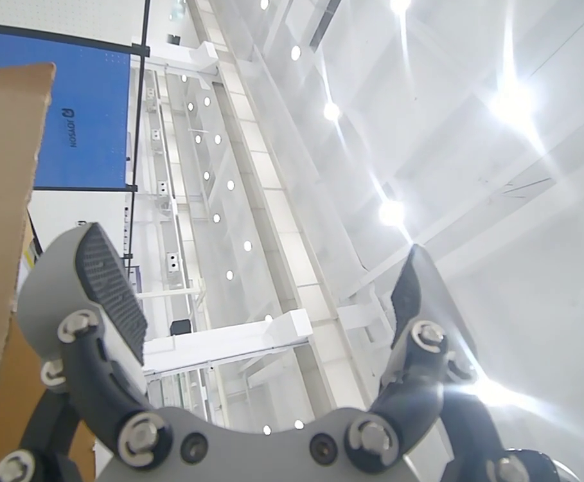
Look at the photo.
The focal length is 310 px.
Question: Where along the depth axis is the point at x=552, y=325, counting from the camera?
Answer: 3.70 m, roughly.

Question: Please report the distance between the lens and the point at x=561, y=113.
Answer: 3.48 m from the camera.

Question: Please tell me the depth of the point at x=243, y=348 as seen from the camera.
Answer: Maybe 6.37 m.

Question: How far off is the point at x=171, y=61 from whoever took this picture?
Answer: 7.26 m from the camera.

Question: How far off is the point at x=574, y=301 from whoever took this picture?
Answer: Roughly 3.50 m.

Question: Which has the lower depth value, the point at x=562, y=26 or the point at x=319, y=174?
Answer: Pretty sure it's the point at x=562, y=26.

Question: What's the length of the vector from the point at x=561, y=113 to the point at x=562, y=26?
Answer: 0.96 m

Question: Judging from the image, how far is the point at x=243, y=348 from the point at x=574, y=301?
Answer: Looks like 5.24 m.

